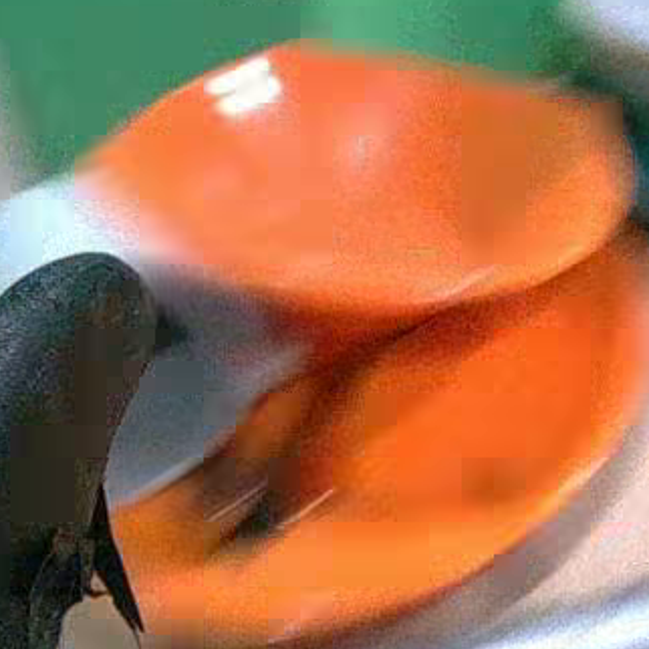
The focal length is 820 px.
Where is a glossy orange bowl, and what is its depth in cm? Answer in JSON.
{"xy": [347, 186], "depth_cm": 34.9}
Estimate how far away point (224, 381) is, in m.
0.246
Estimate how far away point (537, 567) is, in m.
0.214
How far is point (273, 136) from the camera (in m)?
0.342
